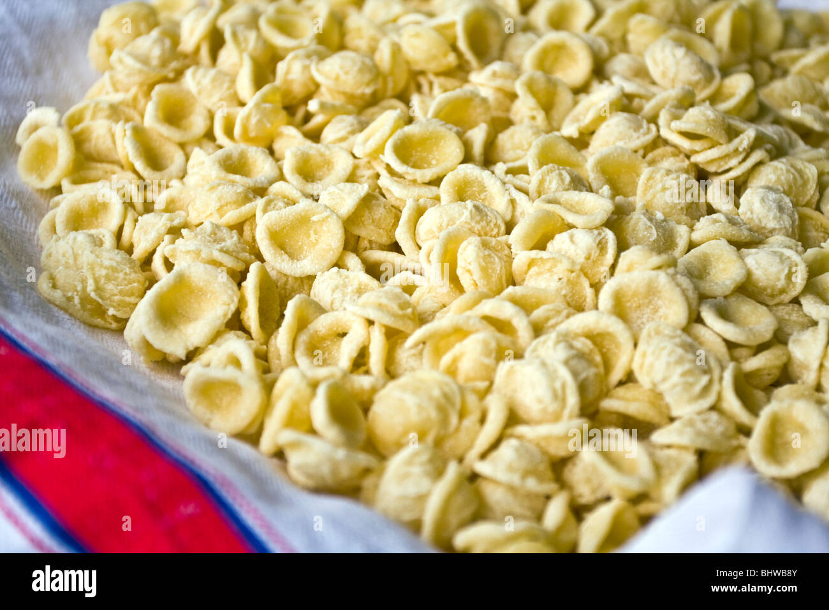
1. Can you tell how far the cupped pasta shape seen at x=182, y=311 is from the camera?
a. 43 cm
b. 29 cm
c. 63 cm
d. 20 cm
d
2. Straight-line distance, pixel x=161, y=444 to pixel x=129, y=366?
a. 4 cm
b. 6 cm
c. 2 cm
c
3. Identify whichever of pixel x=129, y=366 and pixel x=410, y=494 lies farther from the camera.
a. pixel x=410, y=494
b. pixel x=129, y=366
b
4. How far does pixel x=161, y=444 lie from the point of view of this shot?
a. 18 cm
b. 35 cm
a
